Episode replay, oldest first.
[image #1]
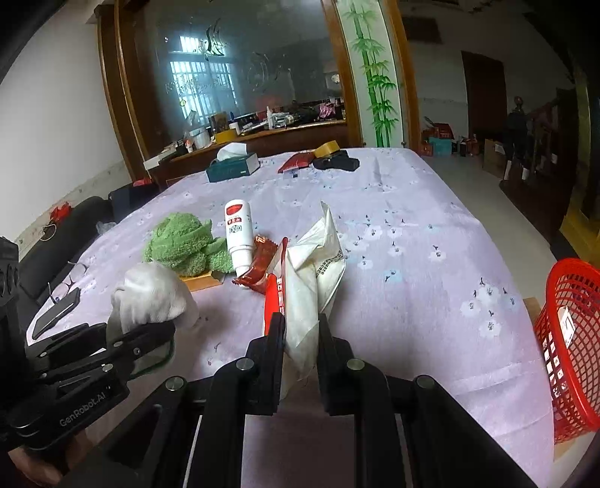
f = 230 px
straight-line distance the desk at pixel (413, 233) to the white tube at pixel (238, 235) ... 8.1 in.
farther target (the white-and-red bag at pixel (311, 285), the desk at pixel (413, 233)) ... The desk.
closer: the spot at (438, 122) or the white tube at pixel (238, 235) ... The white tube at pixel (238, 235).
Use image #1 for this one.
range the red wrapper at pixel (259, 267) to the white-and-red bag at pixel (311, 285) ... 4.1 in.
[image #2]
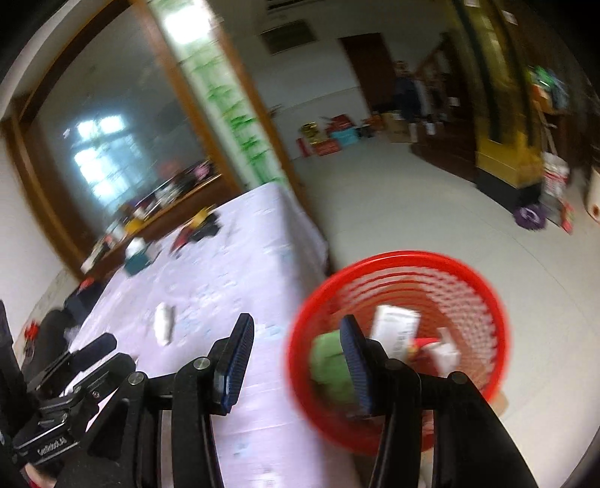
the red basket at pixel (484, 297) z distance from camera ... 6.4 in.
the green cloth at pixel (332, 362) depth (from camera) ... 8.0 in.
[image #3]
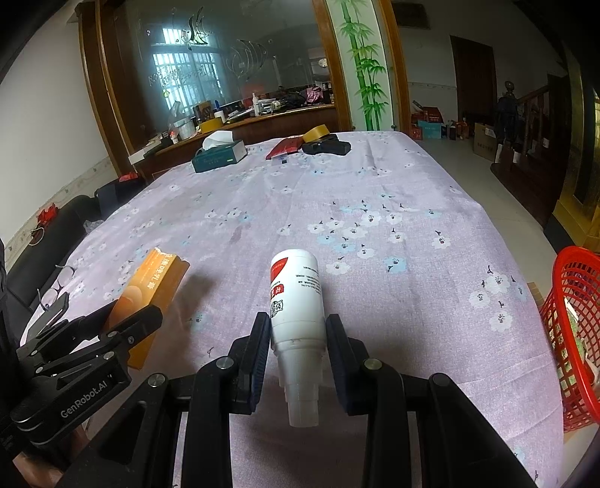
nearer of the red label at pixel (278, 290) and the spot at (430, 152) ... The red label at pixel (278, 290).
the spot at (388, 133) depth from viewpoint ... 22.6 in.
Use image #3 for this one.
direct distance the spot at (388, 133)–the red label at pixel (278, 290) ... 26.1 in.
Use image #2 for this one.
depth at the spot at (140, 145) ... 35.6 in.
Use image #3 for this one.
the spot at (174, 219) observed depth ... 15.3 in.
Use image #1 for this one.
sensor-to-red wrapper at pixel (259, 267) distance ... 8.4 in.
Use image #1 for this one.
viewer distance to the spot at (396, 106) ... 31.2 in.
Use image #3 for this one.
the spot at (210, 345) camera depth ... 6.7 in.
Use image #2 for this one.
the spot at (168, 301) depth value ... 17.7 in.
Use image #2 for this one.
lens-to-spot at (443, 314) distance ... 9.0 in.
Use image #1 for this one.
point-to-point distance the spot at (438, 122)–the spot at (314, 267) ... 178.6 in.
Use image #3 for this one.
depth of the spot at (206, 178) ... 21.2 in.
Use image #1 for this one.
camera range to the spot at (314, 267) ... 5.3 in.
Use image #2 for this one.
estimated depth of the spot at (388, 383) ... 2.6 in.
